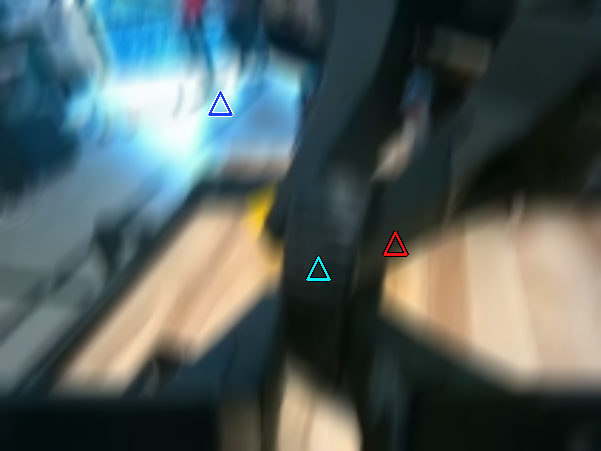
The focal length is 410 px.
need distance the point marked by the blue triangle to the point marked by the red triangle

approx. 432.4 cm

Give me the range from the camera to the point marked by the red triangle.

approx. 10.1 cm

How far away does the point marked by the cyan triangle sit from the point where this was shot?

approx. 9.4 cm

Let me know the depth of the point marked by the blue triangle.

approx. 414.8 cm

